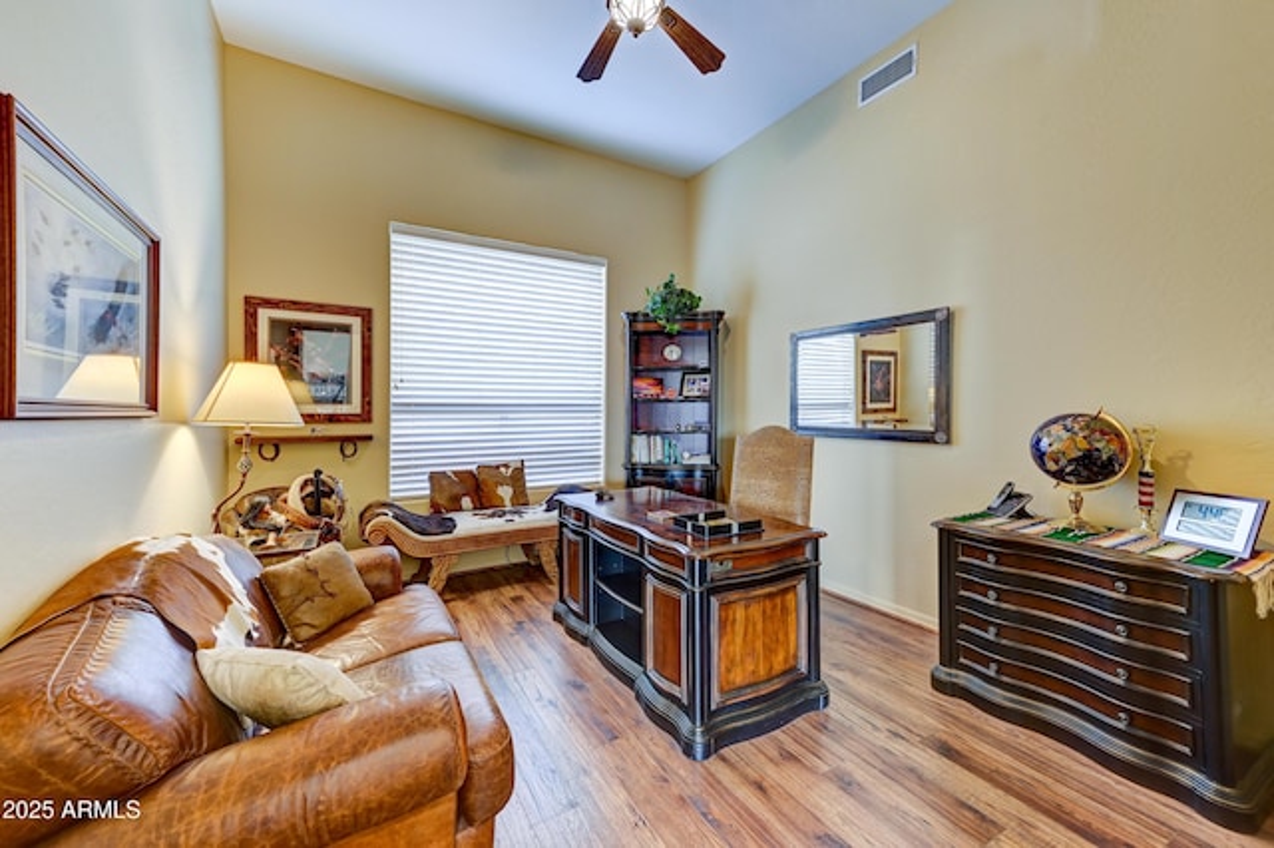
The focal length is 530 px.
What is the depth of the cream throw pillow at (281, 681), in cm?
120.2
